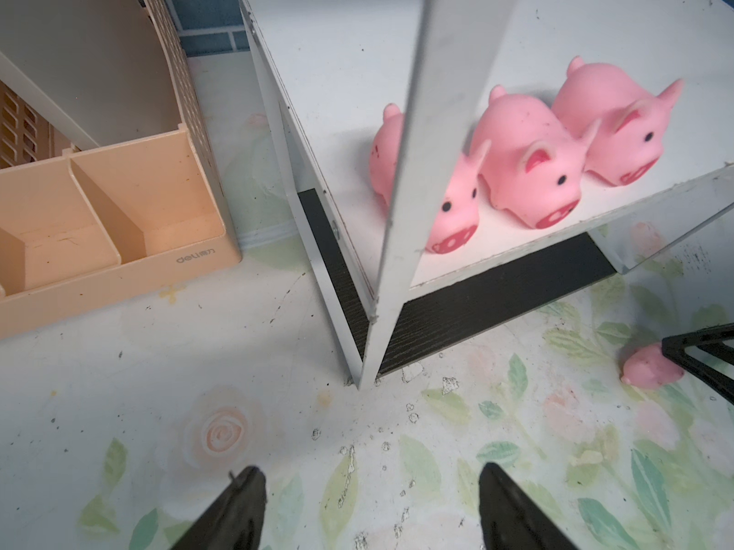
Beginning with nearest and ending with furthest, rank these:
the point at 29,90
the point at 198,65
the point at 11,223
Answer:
the point at 29,90 → the point at 11,223 → the point at 198,65

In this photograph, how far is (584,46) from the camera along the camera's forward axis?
175 mm

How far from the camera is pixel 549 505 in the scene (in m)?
0.23

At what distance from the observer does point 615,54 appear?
0.17 m

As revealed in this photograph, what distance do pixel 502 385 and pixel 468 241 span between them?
19.8 centimetres

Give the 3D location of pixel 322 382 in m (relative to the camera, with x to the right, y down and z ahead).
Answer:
(-0.038, 0.086, 0.257)

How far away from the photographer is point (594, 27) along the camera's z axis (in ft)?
0.60

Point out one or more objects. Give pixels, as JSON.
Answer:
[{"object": "peach file organizer", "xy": [83, 214]}]

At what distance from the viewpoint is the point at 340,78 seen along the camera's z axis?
152 millimetres

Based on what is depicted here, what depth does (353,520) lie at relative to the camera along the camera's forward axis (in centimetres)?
21.7

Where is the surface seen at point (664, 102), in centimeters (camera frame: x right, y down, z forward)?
(10.8, -5.8, 11.4)

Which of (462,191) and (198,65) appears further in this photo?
(198,65)

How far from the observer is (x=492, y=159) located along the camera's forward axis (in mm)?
114

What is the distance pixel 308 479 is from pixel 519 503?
0.650ft

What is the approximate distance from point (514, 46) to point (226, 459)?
31.4 cm

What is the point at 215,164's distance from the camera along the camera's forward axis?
33.9cm

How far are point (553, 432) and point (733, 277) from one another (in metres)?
0.28

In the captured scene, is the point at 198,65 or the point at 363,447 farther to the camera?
the point at 198,65
